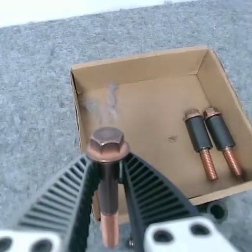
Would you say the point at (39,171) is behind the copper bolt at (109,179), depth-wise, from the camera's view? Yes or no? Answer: yes
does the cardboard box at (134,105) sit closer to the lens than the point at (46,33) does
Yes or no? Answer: yes
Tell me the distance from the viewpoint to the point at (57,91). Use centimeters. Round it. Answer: approximately 27 cm
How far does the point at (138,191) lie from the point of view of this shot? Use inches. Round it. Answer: approximately 4 in
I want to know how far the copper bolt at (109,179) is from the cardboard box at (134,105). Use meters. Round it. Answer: approximately 0.14 m
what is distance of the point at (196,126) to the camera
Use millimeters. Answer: approximately 229 mm
